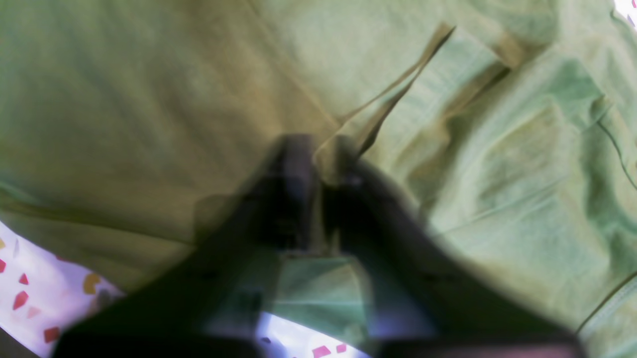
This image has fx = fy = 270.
[request] How far are pixel x=368, y=28 and pixel x=74, y=161 from each other? [centimetres] A rough figure will do.
[reply] The straight-line distance between pixel x=368, y=28 and pixel x=74, y=161 is 16 cm.
[request] How far does pixel x=69, y=154 lie from the point of view of this shot? [centimetres] A rough figure will do.
[reply] The distance from the camera to pixel x=69, y=154 comes out to 13 cm.
[request] Estimate depth: pixel x=74, y=161. [centimetres] A rough figure will do.
[reply] Pixel x=74, y=161 has a depth from the camera of 13 cm.
[request] How far from pixel x=220, y=19 is pixel x=69, y=154? [centimetres] A rough figure will do.
[reply] The distance from pixel x=69, y=154 to pixel x=220, y=19 is 10 cm.
[request] Guess how far pixel x=348, y=36 is from the lens. [centimetres] A rough figure will do.
[reply] In this image, the depth of pixel x=348, y=36 is roughly 14 cm.
